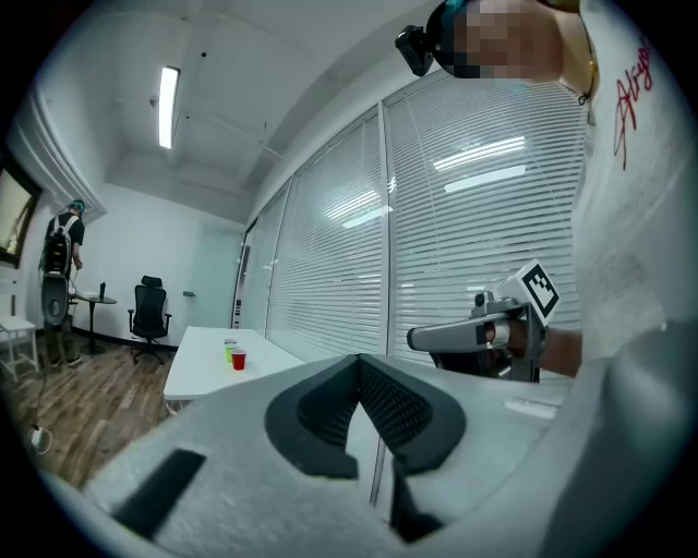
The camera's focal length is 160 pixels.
how far the spot at pixel <470, 348> from the spot at pixel <454, 184>
A. 0.126 meters
B. 0.607 meters
C. 0.277 meters
B. 0.607 meters
Depth order question: does the spot at pixel <340, 257> come after the spot at pixel <233, 166> going away from the camera?
A. No
B. Yes
A. No
Any idea how far the spot at pixel <233, 166> is from the spot at pixel <264, 164>?
A. 3.638 meters
B. 2.099 meters
C. 1.211 meters
D. 0.699 meters
D. 0.699 meters
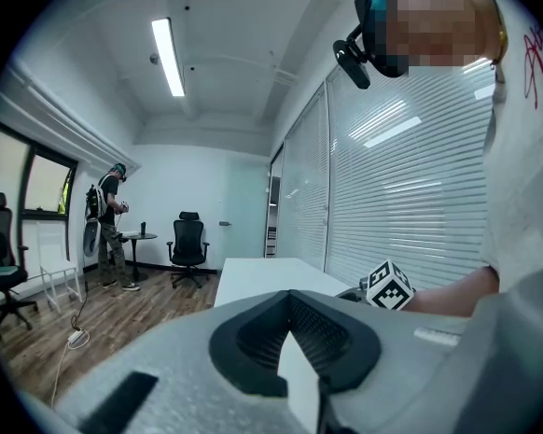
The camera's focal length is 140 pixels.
how far the spot at pixel <194, 161> from the spot at pixel <381, 164>
A. 5.498 meters
B. 3.197 meters
B. 3.197 meters
Depth order question: does the spot at pixel <355, 151> come after the spot at pixel <381, 164> going away from the camera?
A. Yes
B. No
A. Yes
Any idea how far the spot at pixel <265, 111> is from the spot at pixel <197, 128>?
A. 2.301 meters
B. 1.600 meters
C. 3.310 meters
D. 4.760 meters
B. 1.600 meters
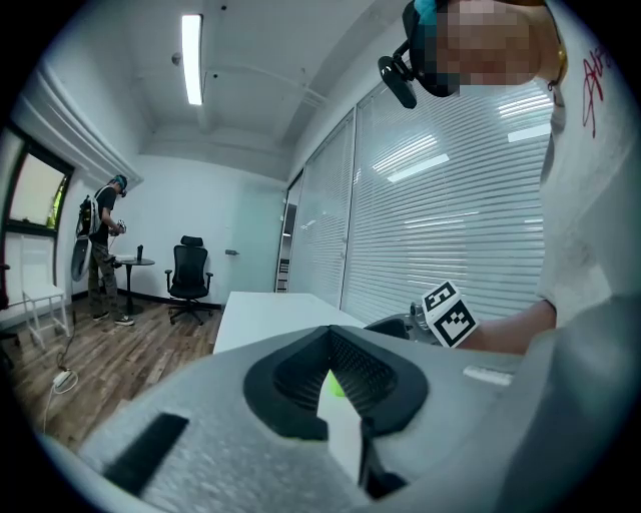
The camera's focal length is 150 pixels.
how far the spot at pixel <310, 291> from the spot at pixel <390, 207>
A. 1.488 meters
B. 0.936 meters
B. 0.936 meters
Depth order question: does the spot at pixel <310, 291> come after the spot at pixel <435, 293> going away from the camera?
A. Yes
B. No
A. Yes
Any idea how far the spot at pixel <207, 183> is from the spot at pixel <435, 293>?
A. 3.334 meters
B. 1.841 meters
C. 6.039 meters
A. 3.334 meters
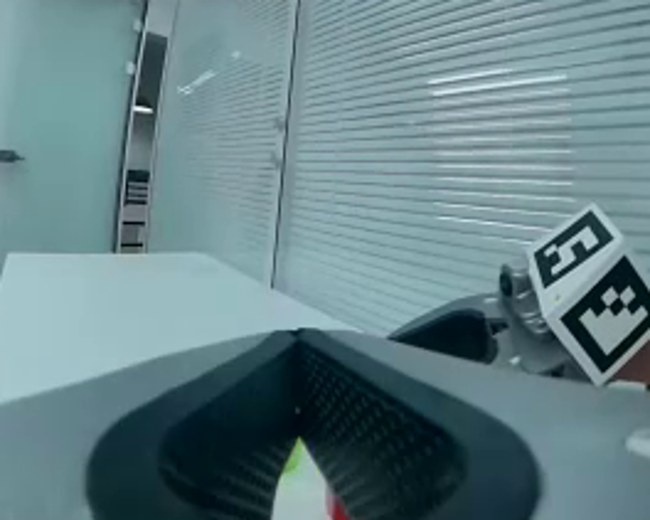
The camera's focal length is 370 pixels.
how far the spot at pixel <126, 99> from the spot at pixel <136, 282>
A. 3.322 meters
B. 2.230 meters
B. 2.230 meters
Depth order question: does the spot at pixel <537, 190> come after the spot at pixel <139, 146> going away from the camera?
A. Yes
B. No
B. No
Any idea how far the spot at pixel <153, 213> is from the spot at pixel <537, 190>?
A. 0.584 meters
B. 0.997 meters
C. 1.703 meters
C. 1.703 meters
